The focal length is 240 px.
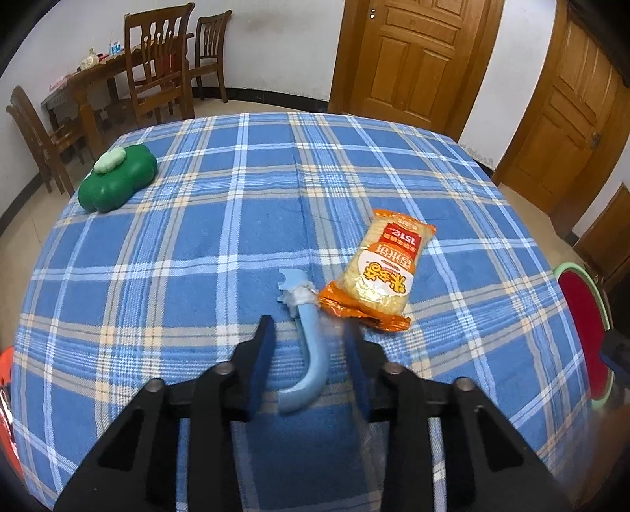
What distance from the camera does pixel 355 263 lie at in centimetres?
13.4

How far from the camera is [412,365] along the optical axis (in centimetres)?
11.9

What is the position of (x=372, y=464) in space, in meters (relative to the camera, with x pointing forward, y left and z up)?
(0.086, -0.030, -0.102)

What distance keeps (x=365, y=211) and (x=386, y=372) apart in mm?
138

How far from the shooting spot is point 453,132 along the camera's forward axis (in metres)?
1.293

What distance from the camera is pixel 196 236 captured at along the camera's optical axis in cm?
15.8

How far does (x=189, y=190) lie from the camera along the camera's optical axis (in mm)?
186

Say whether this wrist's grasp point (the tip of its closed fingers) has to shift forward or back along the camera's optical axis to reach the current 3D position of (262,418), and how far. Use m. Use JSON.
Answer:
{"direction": "back", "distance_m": 0.032}

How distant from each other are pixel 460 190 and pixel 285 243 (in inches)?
8.38

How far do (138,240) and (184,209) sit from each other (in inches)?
1.78

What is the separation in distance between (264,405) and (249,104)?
7.298 feet

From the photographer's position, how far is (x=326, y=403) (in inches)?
4.16

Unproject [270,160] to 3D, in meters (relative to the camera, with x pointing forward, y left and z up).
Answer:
(0.220, 0.041, 0.098)

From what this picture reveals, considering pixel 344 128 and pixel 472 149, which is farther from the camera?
pixel 472 149

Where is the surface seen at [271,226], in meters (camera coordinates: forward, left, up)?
(0.169, 0.029, 0.024)

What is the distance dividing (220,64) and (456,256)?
2.266 m

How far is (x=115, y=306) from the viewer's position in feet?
0.391

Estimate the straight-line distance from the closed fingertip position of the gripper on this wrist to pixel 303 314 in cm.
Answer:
1.6

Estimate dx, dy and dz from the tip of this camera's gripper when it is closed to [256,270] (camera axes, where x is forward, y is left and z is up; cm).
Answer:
(1.7, 3.4, 2.9)

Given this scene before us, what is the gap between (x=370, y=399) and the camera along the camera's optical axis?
6.7cm

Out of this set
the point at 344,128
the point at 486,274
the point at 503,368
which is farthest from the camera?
the point at 344,128

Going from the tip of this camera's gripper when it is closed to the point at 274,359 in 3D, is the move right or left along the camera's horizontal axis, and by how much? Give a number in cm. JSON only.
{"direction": "left", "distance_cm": 1.9}

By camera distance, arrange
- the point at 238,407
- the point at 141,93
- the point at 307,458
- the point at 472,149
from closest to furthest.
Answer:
the point at 238,407 → the point at 307,458 → the point at 141,93 → the point at 472,149

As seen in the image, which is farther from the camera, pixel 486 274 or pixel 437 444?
pixel 486 274

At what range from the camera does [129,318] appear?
117 mm

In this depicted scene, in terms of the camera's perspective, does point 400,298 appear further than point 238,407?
Yes

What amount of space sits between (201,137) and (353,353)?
286mm
